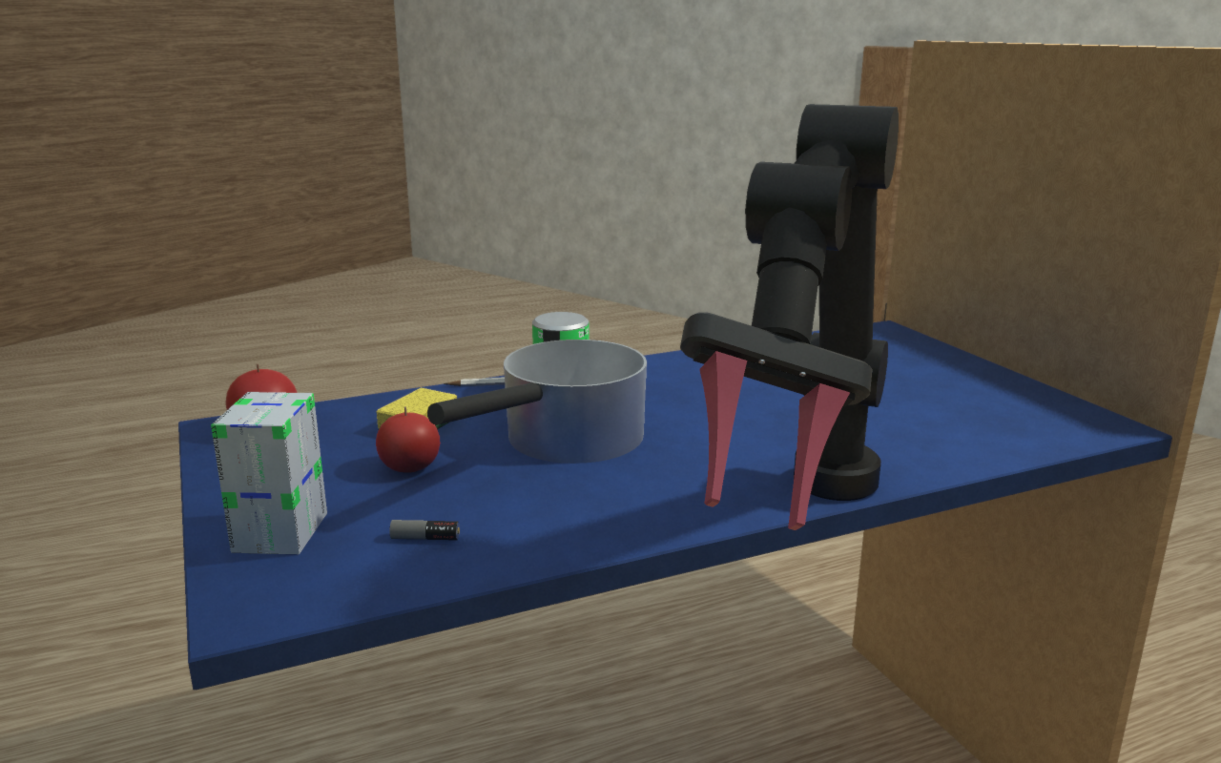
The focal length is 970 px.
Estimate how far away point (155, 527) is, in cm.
232.0
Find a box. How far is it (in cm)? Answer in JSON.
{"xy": [270, 472], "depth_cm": 89.0}
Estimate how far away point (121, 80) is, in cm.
372.2
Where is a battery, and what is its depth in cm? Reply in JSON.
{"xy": [424, 529], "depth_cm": 93.7}
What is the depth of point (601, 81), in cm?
391.3
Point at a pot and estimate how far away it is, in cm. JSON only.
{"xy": [565, 409], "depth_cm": 108.6}
